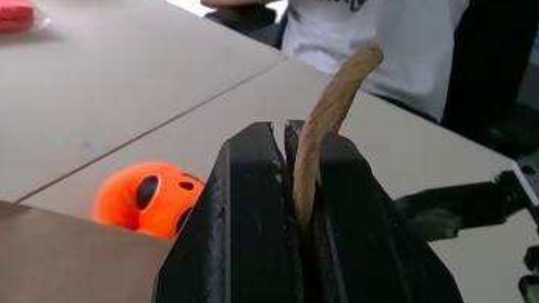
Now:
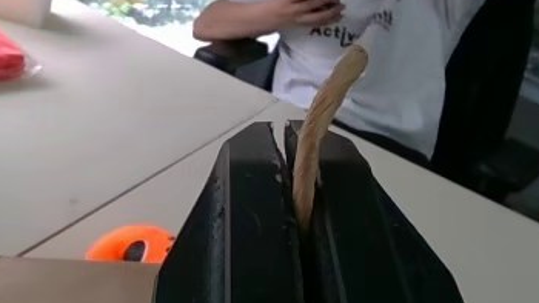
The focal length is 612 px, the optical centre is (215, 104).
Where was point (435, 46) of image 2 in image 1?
[444, 9]
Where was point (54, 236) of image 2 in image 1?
[67, 175]
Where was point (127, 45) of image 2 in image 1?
[134, 2]
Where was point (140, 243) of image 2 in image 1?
[153, 178]
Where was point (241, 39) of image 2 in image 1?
[249, 5]
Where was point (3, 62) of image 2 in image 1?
[13, 14]
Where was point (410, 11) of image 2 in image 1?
out of view
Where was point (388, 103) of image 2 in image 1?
[398, 67]
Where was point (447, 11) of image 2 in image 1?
out of view
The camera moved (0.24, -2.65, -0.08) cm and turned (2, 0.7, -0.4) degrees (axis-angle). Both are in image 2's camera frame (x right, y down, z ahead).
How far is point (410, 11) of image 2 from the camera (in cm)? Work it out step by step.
Match in image 1: out of view, so can't triangulate
Estimated depth ≈ 117.2 cm
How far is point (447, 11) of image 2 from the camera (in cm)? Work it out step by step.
Match in image 1: out of view, so can't triangulate
Estimated depth ≈ 116.0 cm
